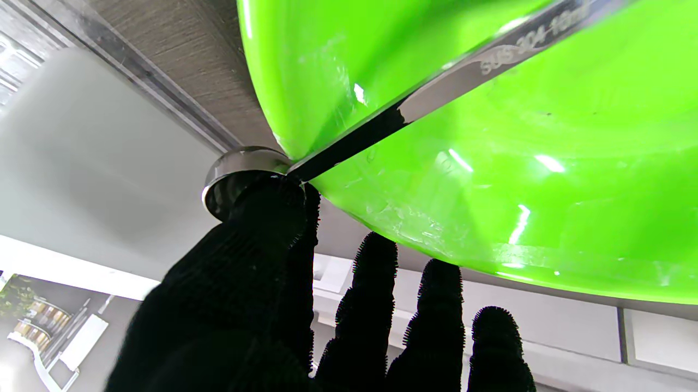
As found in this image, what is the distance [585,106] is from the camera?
10.4 cm

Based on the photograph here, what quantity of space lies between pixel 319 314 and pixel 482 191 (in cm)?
35.3

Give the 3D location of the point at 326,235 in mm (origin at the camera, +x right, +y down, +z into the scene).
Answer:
(-19, 36, 388)

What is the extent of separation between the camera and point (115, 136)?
13.8 centimetres

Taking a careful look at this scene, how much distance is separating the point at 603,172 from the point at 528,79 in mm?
49

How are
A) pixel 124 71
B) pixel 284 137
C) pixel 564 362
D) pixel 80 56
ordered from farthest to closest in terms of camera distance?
pixel 564 362 → pixel 124 71 → pixel 80 56 → pixel 284 137

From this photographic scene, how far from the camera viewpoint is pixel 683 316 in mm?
271

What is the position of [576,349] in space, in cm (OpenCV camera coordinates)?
(23.9, 14.4, 29.8)

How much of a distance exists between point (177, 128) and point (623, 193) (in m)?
0.21

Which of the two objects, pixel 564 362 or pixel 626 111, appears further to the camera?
pixel 564 362

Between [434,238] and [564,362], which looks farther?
[564,362]

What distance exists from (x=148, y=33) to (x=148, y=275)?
0.380 feet

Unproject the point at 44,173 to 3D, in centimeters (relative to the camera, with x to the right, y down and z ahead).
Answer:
(-11.3, -1.3, 11.1)

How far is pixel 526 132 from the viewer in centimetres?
11.3

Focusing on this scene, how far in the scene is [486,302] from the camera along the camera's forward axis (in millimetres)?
358

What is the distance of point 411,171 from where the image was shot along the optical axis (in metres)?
0.12

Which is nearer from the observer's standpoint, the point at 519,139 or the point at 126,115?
the point at 519,139

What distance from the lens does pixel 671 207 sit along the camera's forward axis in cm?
10.6

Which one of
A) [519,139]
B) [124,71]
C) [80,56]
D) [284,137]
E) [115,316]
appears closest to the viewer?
[284,137]

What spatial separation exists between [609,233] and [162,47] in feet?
0.72

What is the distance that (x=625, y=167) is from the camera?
110 millimetres

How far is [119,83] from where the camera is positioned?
0.15 meters

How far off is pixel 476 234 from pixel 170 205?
151mm
